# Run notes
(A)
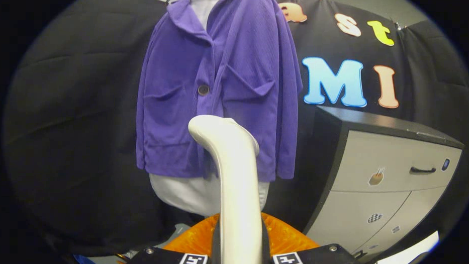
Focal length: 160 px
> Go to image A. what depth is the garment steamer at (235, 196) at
0.11 m
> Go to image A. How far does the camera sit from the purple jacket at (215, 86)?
0.28 m
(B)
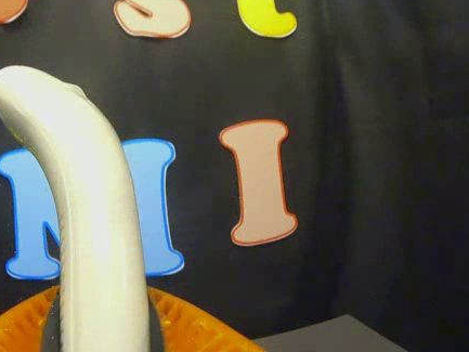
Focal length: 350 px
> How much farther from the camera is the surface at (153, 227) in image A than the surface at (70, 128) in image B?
0.78 m
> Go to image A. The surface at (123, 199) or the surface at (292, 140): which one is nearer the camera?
the surface at (292, 140)
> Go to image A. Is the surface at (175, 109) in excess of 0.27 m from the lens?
yes
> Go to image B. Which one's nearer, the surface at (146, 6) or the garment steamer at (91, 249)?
the garment steamer at (91, 249)
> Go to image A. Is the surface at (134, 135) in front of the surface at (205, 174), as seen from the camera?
no
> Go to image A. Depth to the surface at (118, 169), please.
0.75 m
